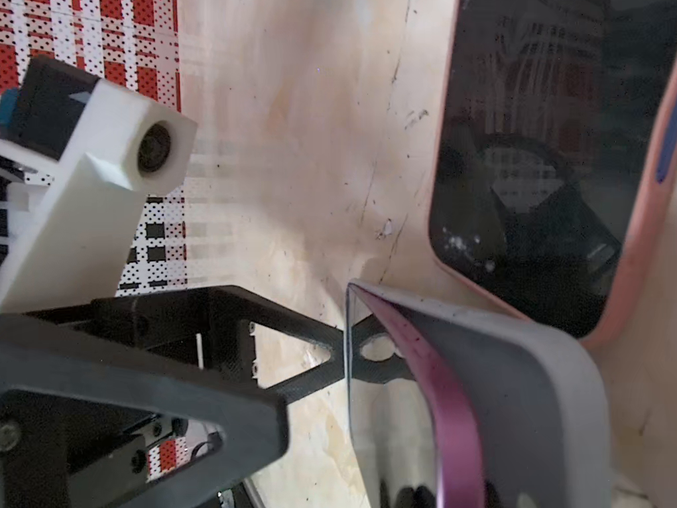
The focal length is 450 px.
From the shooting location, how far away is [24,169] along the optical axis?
0.618 feet

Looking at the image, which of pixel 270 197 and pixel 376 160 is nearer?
pixel 376 160

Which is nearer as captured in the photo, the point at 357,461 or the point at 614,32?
the point at 614,32

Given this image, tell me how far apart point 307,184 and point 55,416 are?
0.163 m

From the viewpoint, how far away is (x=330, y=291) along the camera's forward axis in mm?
247

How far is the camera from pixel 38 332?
13.2cm

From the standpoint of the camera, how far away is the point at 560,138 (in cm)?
9.7

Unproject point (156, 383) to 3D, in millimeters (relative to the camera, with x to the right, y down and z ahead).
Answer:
(-44, 31, 125)

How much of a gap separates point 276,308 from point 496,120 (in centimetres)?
14.2

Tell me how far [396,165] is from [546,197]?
0.084 m

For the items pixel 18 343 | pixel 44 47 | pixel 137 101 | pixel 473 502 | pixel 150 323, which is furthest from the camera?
pixel 44 47

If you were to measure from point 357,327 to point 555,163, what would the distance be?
0.121m

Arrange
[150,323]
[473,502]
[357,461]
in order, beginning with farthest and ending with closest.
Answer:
[357,461]
[150,323]
[473,502]

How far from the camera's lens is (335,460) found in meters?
0.254

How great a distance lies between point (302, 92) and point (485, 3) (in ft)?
0.526

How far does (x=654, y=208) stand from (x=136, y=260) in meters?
0.690

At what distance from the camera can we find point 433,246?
0.146 m

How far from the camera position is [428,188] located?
161 mm

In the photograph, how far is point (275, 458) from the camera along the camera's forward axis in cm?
12.3

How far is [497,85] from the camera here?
115mm

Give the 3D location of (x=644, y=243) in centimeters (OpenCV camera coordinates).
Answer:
(6.5, -0.2, 8.3)

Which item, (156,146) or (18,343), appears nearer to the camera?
(18,343)

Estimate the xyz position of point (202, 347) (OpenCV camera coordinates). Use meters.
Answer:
(-0.062, 0.042, 0.235)
